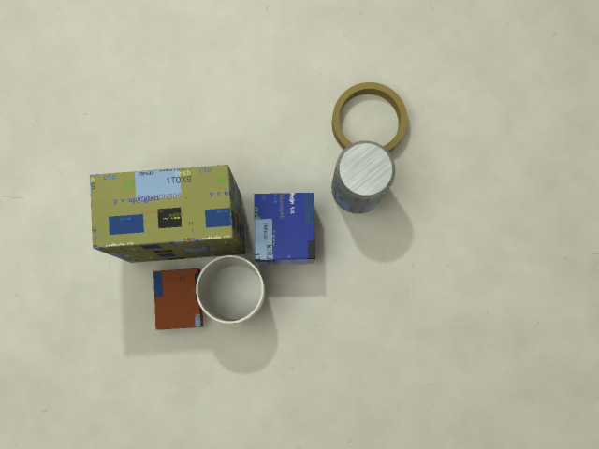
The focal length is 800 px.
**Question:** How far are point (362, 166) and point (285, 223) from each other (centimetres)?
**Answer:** 11.3 centimetres

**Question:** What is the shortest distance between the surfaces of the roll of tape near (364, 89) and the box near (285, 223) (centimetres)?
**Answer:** 7.7 centimetres

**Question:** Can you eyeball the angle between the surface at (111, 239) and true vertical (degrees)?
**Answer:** 90°

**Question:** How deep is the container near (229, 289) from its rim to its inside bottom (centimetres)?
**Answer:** 9.1 centimetres

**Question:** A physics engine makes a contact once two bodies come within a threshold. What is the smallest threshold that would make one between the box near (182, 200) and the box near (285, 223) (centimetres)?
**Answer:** 1.6 centimetres

